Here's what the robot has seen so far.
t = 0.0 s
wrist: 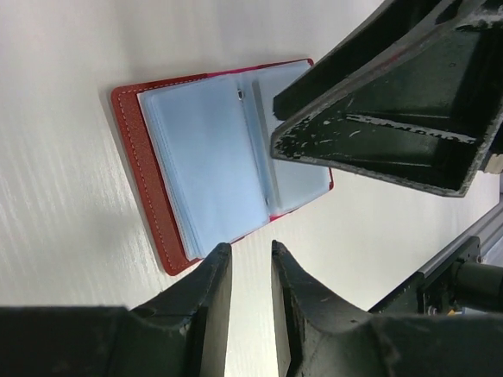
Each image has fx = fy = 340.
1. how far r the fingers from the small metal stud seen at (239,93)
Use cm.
10.6
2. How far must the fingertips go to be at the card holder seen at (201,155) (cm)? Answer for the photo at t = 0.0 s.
7.1
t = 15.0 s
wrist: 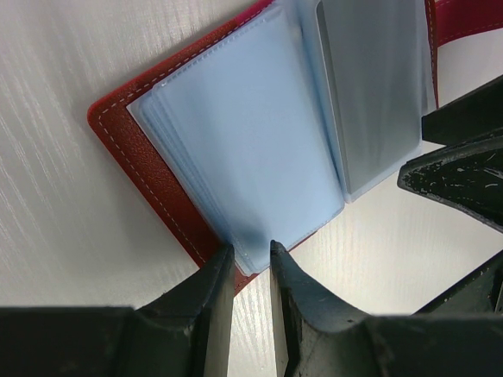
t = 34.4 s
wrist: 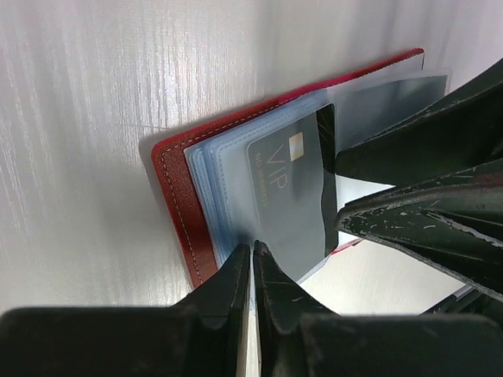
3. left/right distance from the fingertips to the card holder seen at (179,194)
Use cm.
left 2.7
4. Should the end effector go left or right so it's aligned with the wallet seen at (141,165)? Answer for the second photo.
left
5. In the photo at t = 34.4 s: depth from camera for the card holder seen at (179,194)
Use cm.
12.7
